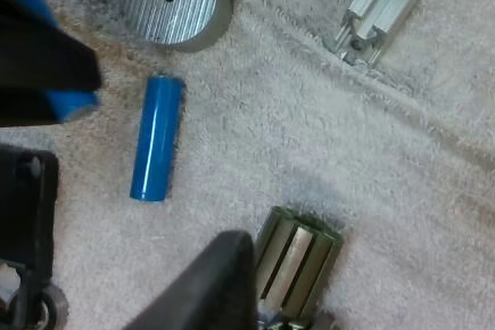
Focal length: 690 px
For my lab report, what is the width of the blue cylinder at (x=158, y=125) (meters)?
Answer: 0.017 meters
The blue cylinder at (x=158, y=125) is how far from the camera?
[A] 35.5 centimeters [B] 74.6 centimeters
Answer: [A]
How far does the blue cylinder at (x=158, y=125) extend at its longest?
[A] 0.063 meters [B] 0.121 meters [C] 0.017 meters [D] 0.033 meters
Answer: [A]
